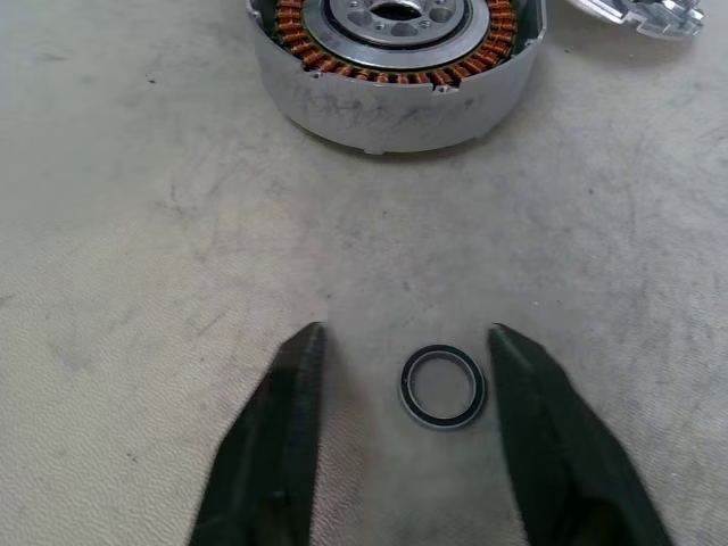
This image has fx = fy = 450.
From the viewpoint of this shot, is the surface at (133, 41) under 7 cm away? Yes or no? no
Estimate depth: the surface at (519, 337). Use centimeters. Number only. 8.7
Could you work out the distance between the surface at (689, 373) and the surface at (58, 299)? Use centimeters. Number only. 15.3
